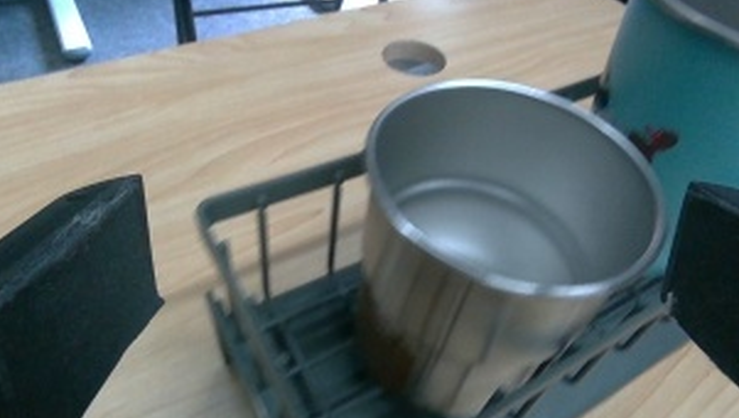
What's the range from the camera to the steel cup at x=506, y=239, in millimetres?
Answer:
Maybe 182 mm.
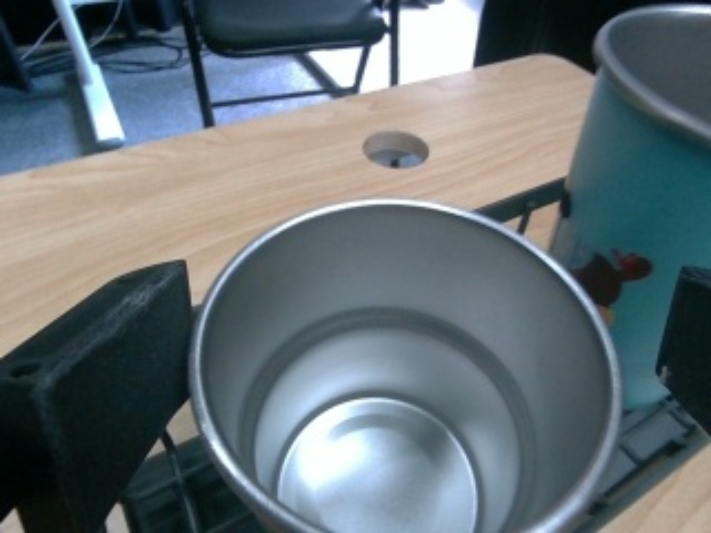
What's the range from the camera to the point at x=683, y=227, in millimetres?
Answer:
Maybe 105 mm.
